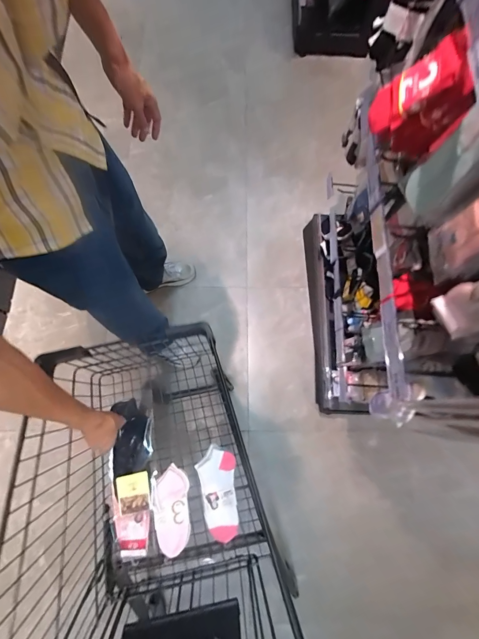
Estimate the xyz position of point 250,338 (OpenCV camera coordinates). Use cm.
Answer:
(4.9, 8.4, 127.0)

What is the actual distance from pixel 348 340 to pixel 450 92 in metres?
0.68

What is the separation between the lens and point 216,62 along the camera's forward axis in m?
1.64

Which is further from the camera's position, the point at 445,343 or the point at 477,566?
the point at 477,566

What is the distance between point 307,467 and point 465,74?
45.75 inches

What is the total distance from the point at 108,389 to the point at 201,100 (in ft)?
5.52

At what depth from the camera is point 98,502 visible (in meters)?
0.66

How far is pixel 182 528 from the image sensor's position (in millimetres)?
679

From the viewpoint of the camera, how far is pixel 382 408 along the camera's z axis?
2.308 feet

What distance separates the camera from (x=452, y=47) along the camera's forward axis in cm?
43.4

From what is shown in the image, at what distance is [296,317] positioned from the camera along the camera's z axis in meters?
1.28

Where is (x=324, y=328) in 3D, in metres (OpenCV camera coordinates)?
(0.329, 0.033, 1.124)

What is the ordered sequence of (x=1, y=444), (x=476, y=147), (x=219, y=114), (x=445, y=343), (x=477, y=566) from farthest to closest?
(x=219, y=114) > (x=1, y=444) > (x=477, y=566) > (x=445, y=343) > (x=476, y=147)

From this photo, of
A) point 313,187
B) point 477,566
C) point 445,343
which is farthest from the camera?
point 313,187

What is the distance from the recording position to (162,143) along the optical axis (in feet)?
5.06

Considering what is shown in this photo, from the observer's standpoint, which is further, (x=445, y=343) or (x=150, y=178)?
(x=150, y=178)

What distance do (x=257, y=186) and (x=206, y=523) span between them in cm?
142.2

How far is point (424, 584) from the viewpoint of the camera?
1.00 metres

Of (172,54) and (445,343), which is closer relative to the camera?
(445,343)

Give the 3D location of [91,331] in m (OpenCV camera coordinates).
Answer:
(-0.611, 0.048, 1.197)

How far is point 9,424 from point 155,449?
2.545ft

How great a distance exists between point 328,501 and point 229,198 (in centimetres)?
140.0

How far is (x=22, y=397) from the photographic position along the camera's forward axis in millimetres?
350
